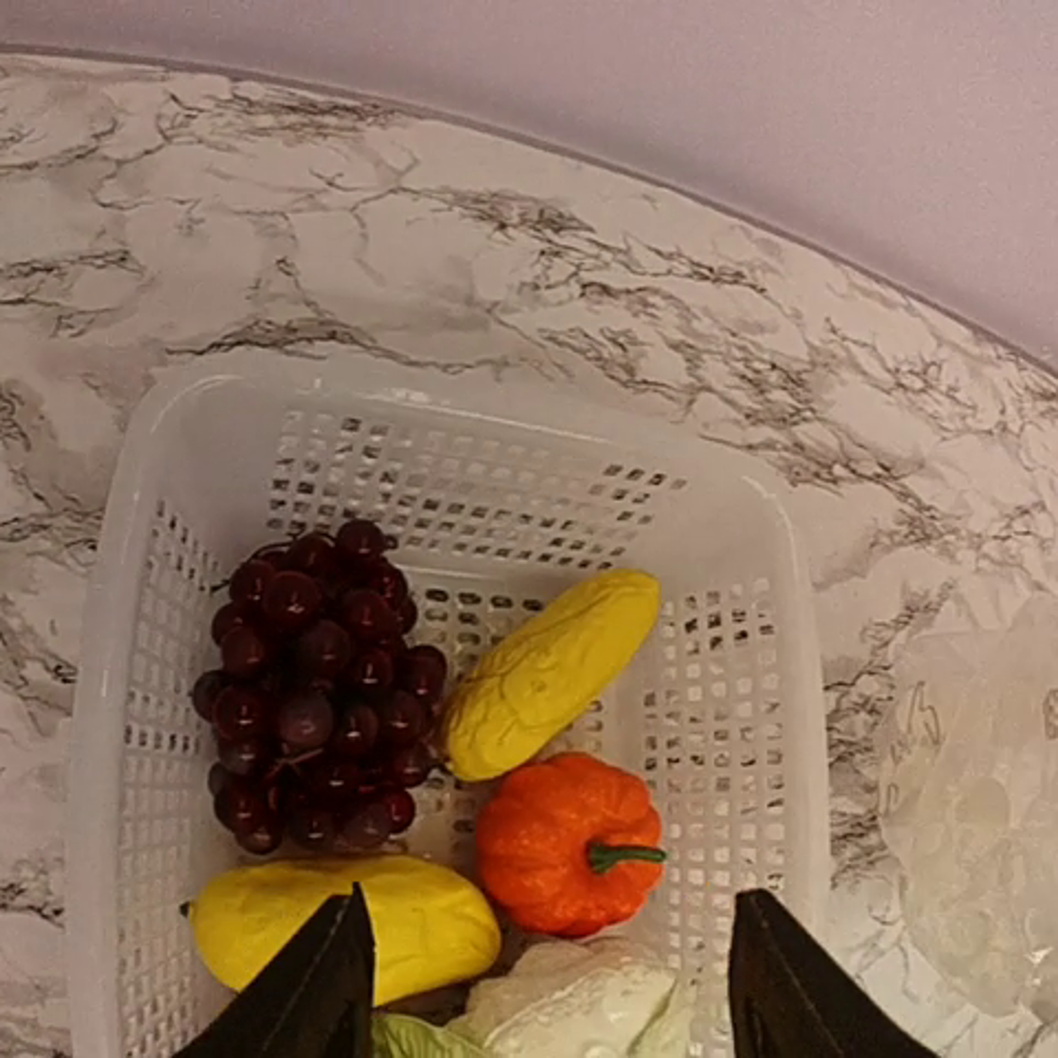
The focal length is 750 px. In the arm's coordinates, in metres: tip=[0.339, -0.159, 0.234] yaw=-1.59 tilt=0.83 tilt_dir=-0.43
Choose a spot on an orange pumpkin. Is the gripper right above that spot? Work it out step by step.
Orange pumpkin: pixel (569, 827)
Where the gripper would land: (354, 834)
Gap right in the image ≈ 0.082 m
Gap up in the image ≈ 0.002 m
Image right, in the arm's axes = (cos(yaw), sin(yaw)) = (cos(-1.59), sin(-1.59)) = (-0.019, -1.000)
Image up, in the arm's axes = (-sin(yaw), cos(yaw)) = (1.000, -0.019)
Move = gap right × image right + gap up × image up = 0.082 × (-0.019, -1.000) + 0.002 × (1.000, -0.019) = (0.000, -0.082) m
Goal = tip + move = (0.339, -0.159) + (0.000, -0.082) = (0.339, -0.241) m
Length of the move = √(0.000² + (-0.082)²) = 0.082 m
Lined up (within 0.02 m)? 0.082 ≥ 0.02, so no
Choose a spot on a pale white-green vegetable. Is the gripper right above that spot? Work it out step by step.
Pale white-green vegetable: pixel (605, 997)
Where the gripper would land: (354, 834)
Gap right in the image ≈ 0.083 m
Gap up in the image ≈ -0.061 m
Image right, in the arm's axes = (cos(yaw), sin(yaw)) = (cos(-1.59), sin(-1.59)) = (-0.019, -1.000)
Image up, in the arm's axes = (-sin(yaw), cos(yaw)) = (1.000, -0.019)
Move = gap right × image right + gap up × image up = 0.083 × (-0.019, -1.000) + (-0.061) × (1.000, -0.019) = (-0.063, -0.082) m
Goal = tip + move = (0.339, -0.159) + (-0.063, -0.082) = (0.276, -0.241) m
Length of the move = √((-0.063)² + (-0.082)²) = 0.103 m
Lined up (within 0.02 m)? 0.103 ≥ 0.02, so no
